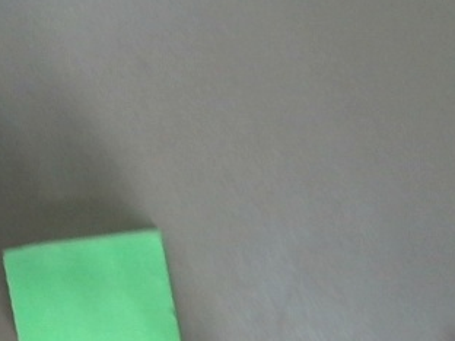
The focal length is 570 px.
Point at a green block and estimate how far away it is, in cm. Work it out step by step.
Location: (96, 322)
Endpoints: (17, 332), (172, 304)
Span in pixels = √((172 - 17)² + (332 - 304)²) = 158 px
True span ≈ 5.8 cm
Depth = focal length × true span / span in pixels = 570 × 5.8 / 158 = 20.9 cm
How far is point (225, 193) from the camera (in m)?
0.267
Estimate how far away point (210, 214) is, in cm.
26.7
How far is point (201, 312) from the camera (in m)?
0.270
